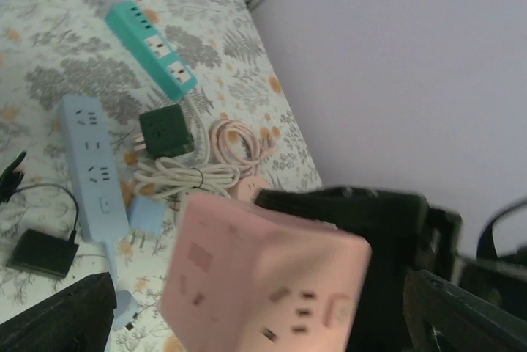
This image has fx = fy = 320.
How far ahead, along the approach direction, is the black adapter @ (44, 253) from the gripper fingers (m)? Digits only.
0.162
The black adapter @ (44, 253) sits on which side of the fingers, left or right?
left
Looking at the fingertips, which is closer: the cube @ (268, 269) or the plug @ (167, 141)?
cube
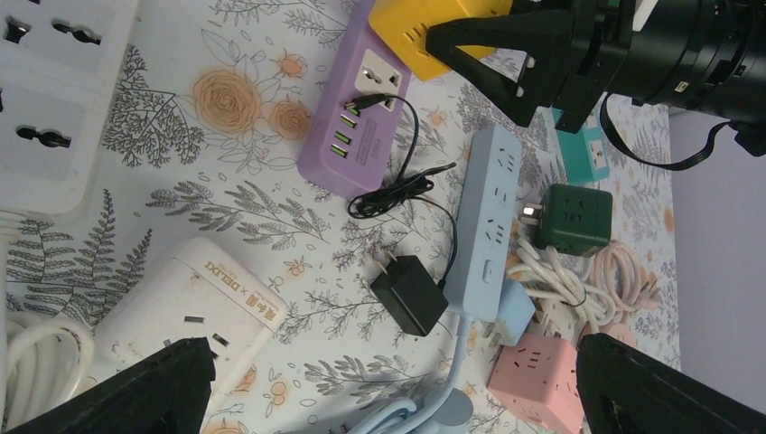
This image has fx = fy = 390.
How far ahead, along the approach direction, is the plug @ (406, 289) from the gripper fingers (m)? Digits only.
0.153
The plug @ (406, 289) sits on which side of the fingers, left or right?
right
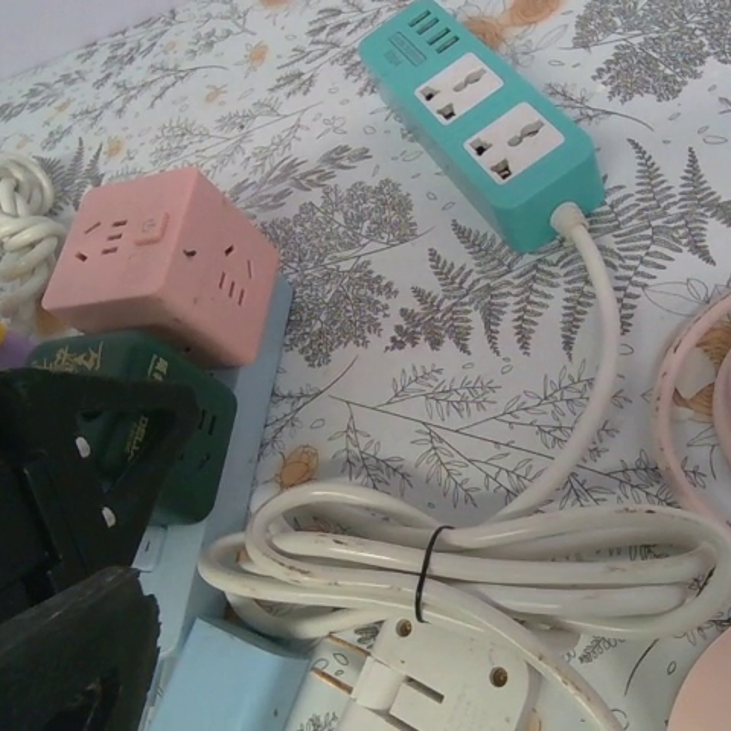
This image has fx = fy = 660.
How far ahead, along the approach direction, is the white plug @ (439, 681) from the gripper fingers (m)? Digits only.
0.074
The teal power strip @ (506, 145) sits on which side of the fingers, left or right?
right
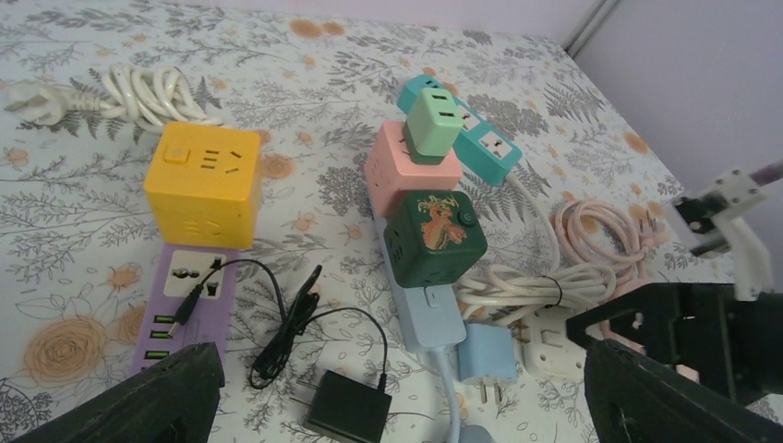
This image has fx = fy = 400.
How far ahead, along the approach direction, is the yellow cube @ (202, 182) from the gripper fingers (m)? Digits only.
0.152
The green cube @ (433, 234) sits on which side of the fingers, left or right?
right
